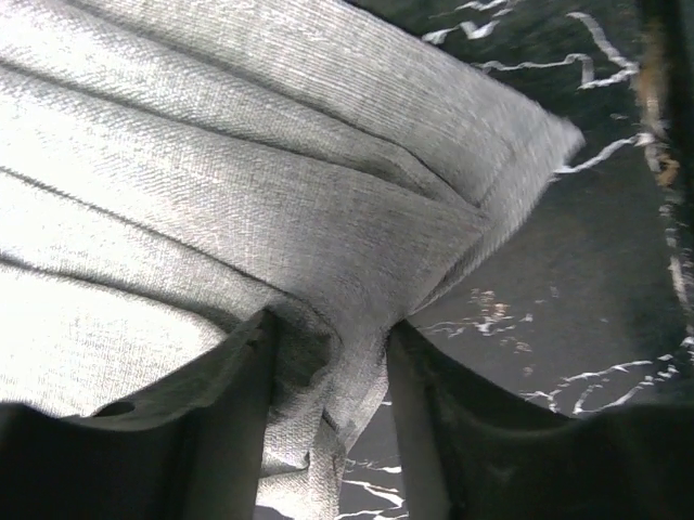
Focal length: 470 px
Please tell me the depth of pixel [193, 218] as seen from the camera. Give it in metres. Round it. Depth: 0.12 metres.
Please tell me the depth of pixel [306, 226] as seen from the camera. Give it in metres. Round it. Depth: 0.12 metres.
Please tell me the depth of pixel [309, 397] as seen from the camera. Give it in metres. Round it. Depth: 0.14 metres.
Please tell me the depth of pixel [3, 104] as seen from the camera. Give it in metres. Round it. Depth: 0.11 metres.
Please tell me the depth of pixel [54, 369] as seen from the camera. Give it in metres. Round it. Depth: 0.15 metres.
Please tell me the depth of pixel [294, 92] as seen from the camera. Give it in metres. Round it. Depth: 0.11 metres.
